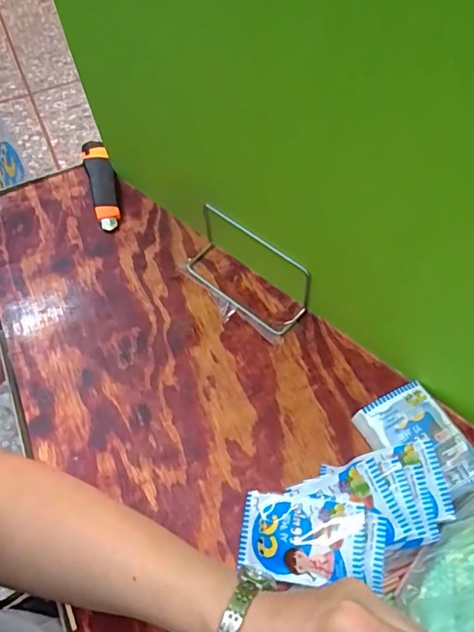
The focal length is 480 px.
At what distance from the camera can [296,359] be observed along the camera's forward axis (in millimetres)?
519

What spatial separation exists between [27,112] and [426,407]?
1949 mm

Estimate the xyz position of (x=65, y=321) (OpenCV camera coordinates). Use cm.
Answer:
(-20.0, 0.6, 56.3)

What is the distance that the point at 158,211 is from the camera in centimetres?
64.1

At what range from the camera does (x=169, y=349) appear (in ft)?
1.735

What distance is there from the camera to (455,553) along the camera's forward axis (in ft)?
1.197

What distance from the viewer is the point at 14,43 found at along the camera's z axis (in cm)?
229.7

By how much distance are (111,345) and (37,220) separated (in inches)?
9.10

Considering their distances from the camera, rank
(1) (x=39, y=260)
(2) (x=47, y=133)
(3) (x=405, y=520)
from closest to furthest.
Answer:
(3) (x=405, y=520) < (1) (x=39, y=260) < (2) (x=47, y=133)

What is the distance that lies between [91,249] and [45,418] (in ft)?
0.744

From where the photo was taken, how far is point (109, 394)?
0.504 meters

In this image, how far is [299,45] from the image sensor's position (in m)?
0.444

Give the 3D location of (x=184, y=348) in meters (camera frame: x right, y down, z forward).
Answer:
(-0.058, 0.036, 0.531)

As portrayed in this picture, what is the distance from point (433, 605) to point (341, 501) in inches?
3.81

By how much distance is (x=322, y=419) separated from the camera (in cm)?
48.3

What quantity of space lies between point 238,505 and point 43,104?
200.0 cm

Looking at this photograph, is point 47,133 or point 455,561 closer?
point 455,561

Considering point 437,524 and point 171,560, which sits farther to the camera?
point 437,524

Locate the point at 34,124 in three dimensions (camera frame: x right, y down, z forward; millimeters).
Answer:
(-778, -738, 1850)

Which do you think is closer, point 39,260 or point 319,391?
point 319,391

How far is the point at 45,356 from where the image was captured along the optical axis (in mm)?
539

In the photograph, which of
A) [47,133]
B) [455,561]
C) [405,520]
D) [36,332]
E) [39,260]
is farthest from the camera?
[47,133]

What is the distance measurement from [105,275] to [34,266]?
9.6 cm
